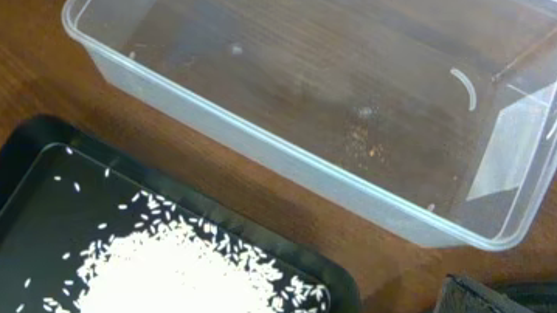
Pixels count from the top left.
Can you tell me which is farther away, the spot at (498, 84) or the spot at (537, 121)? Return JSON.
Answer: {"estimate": "spot at (498, 84)"}
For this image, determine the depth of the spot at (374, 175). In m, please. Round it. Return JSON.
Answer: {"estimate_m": 0.41}
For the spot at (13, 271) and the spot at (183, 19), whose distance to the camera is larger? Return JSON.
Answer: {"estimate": "spot at (183, 19)"}
